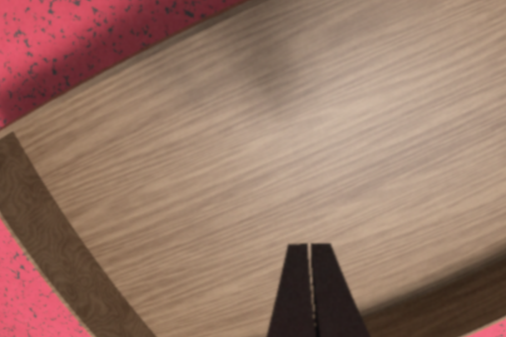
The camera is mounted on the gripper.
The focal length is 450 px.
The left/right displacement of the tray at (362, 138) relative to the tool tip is 2.8 cm right.
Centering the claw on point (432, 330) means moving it 7.0 cm right and 9.0 cm down.
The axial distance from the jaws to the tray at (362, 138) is 7.8 cm.
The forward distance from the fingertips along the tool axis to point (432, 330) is 5.8 cm.
